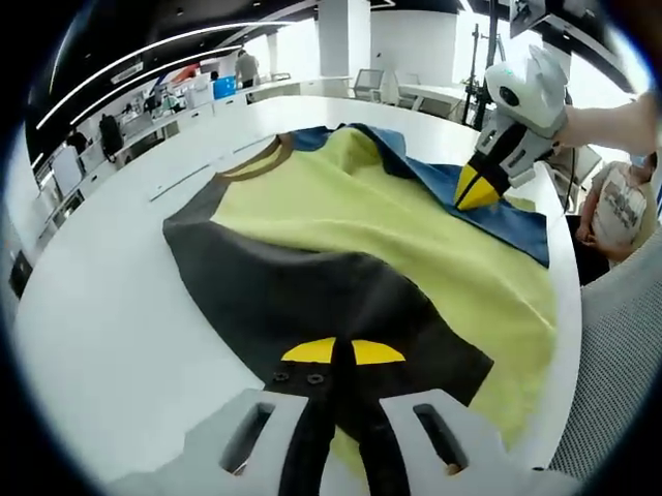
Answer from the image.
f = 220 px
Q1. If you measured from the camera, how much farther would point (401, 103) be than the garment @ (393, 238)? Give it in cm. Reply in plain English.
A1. The gap is 188.0 cm.

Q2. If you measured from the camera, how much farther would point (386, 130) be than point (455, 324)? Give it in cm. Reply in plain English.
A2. The gap is 13.3 cm.

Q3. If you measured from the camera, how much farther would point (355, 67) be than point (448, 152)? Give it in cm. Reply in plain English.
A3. The gap is 281.1 cm.

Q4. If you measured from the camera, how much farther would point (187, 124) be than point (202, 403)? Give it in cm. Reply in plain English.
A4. The gap is 138.5 cm.

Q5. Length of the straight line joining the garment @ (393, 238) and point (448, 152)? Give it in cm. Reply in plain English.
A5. Looks like 28.2 cm.

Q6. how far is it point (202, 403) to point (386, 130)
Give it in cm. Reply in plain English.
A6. Straight line: 33.8 cm.

